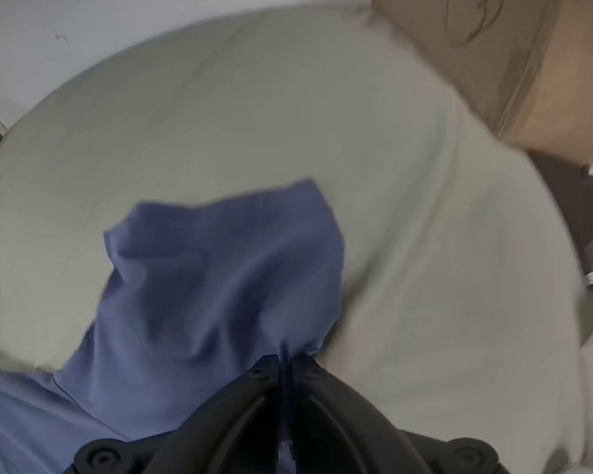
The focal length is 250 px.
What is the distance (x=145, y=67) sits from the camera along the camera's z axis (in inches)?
13.81

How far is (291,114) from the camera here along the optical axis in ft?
0.716

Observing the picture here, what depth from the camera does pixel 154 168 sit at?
198mm

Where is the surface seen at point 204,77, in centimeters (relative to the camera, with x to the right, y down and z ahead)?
(-11.8, -21.4, 27.9)

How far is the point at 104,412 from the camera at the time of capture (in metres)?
0.103

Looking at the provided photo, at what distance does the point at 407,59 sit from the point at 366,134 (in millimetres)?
216

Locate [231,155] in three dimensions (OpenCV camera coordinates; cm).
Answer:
(-5.2, -6.8, 19.7)

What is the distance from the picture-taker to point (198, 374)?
118mm

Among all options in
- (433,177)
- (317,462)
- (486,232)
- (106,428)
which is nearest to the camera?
(317,462)

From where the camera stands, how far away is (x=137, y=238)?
0.154m

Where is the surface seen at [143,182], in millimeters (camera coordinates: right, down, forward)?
(-133, -49, 191)

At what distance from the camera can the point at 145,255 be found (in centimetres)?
15.1

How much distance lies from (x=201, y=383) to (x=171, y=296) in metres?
0.055

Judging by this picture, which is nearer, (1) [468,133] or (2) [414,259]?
(2) [414,259]

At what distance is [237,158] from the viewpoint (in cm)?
19.4

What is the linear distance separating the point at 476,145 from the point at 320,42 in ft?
0.896

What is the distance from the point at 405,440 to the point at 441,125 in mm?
259

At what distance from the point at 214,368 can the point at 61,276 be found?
0.545 feet

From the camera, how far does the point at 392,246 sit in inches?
5.99

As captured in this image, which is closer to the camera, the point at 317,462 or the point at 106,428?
the point at 317,462

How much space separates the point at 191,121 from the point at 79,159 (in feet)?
0.535

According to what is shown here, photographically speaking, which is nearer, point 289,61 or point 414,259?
point 414,259

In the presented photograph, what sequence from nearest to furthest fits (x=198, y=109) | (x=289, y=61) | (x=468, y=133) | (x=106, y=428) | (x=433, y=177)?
(x=106, y=428) < (x=433, y=177) < (x=468, y=133) < (x=198, y=109) < (x=289, y=61)
